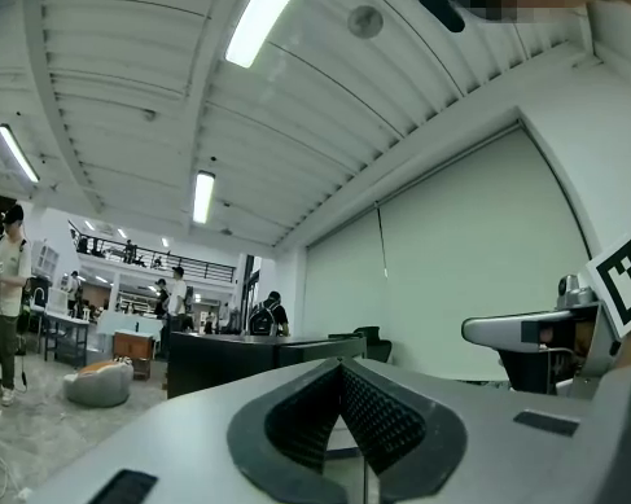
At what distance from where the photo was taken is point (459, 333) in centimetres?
123.5

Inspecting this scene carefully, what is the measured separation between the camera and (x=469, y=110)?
118.0 centimetres

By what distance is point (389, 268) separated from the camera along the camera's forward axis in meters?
1.985

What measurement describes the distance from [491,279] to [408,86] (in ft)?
5.659

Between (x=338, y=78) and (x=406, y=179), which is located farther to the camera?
(x=406, y=179)

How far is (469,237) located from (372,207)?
49.37 inches

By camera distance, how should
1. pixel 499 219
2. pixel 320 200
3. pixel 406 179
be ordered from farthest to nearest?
pixel 320 200 → pixel 406 179 → pixel 499 219

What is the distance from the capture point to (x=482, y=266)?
1201mm

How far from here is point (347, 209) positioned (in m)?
2.504

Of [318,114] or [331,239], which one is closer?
[318,114]

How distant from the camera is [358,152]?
6.653 feet

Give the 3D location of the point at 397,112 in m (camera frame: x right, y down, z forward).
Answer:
(0.730, -1.326, 1.519)

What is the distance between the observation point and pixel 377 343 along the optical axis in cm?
161.2

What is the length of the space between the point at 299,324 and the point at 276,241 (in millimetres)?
1852

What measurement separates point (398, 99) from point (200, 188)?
7.291 feet

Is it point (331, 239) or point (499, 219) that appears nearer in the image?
point (499, 219)

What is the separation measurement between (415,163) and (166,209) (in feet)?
12.141

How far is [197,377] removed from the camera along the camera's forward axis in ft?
1.070

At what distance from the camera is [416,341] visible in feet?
5.031

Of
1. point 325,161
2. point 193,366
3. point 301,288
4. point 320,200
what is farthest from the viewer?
point 301,288

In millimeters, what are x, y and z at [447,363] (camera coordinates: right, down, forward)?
(1062, 915, 1244)

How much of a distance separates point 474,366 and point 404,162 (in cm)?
193.5

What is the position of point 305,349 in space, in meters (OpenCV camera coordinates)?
(-0.017, 0.140, 0.264)
